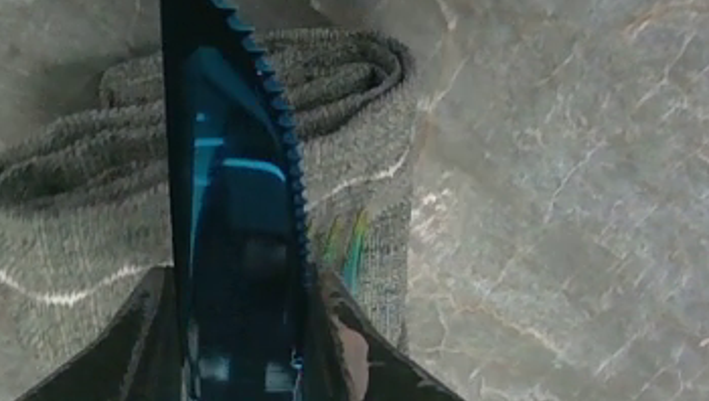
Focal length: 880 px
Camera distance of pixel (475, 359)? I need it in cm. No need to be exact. 26 cm
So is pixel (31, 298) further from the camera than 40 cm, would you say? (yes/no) No
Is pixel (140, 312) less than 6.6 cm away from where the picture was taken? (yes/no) No
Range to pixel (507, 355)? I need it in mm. 260 mm
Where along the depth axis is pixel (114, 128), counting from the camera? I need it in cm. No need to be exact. 17 cm
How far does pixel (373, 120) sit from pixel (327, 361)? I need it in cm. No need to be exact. 8 cm
